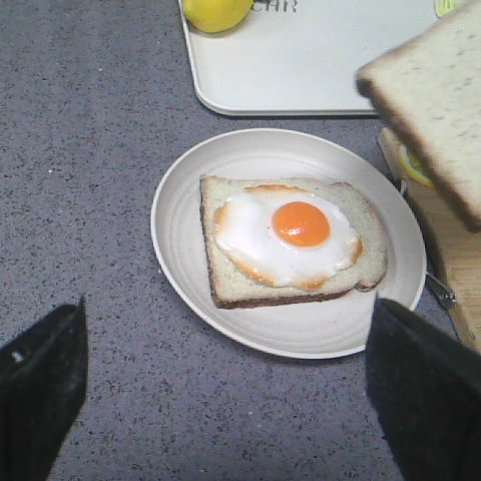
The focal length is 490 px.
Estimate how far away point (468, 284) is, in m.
0.358
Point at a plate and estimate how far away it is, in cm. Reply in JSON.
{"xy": [326, 330], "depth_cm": 33.0}
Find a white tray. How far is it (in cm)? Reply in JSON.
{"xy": [290, 60], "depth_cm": 51.5}
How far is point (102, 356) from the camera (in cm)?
30.1
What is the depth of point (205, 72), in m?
0.482
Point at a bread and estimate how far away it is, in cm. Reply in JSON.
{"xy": [234, 290], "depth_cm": 32.2}
